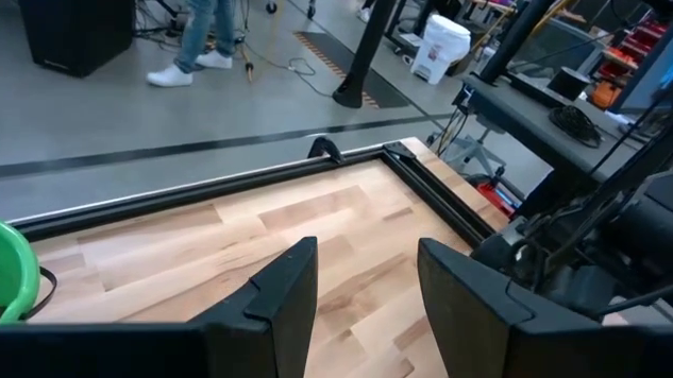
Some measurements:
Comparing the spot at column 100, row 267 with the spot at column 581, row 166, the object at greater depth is the spot at column 581, row 166.
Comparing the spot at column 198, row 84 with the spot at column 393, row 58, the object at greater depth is the spot at column 393, row 58.
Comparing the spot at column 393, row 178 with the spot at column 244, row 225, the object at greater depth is the spot at column 393, row 178.
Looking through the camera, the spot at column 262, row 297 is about 7 cm away.
